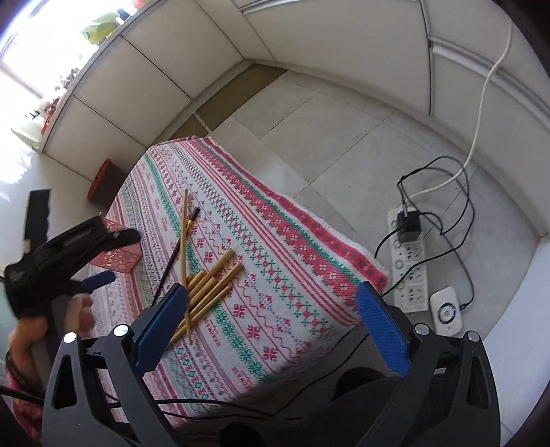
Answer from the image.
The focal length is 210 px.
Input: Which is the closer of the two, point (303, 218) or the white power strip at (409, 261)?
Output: Point (303, 218)
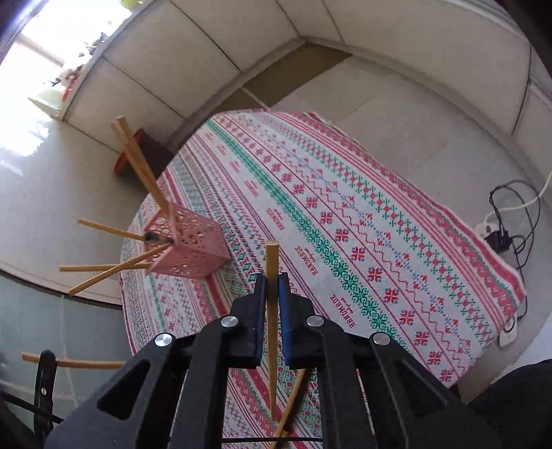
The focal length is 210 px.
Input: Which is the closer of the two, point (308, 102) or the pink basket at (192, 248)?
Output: The pink basket at (192, 248)
